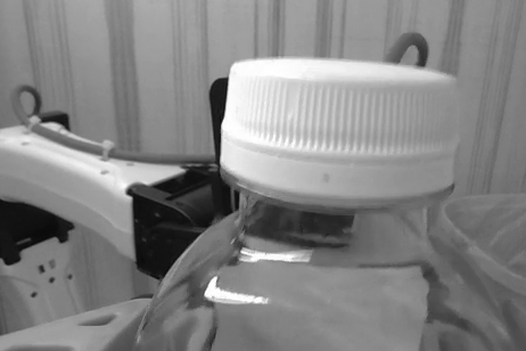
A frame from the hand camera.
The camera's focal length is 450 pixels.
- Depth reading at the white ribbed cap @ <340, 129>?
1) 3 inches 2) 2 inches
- 1
